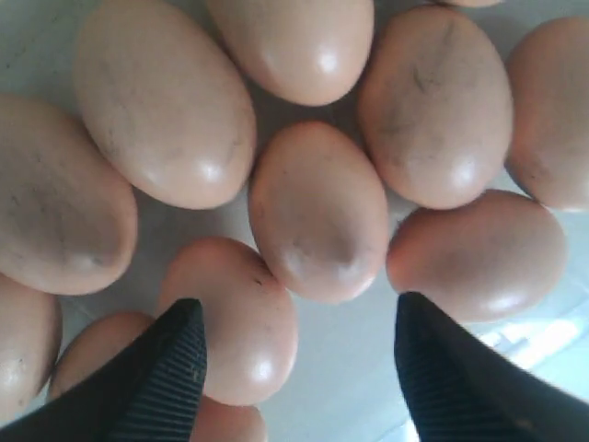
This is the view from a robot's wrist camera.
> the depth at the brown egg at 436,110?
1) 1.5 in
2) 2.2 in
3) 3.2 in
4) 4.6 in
4)
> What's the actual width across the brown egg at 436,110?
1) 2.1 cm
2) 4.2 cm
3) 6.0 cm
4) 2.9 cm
2)
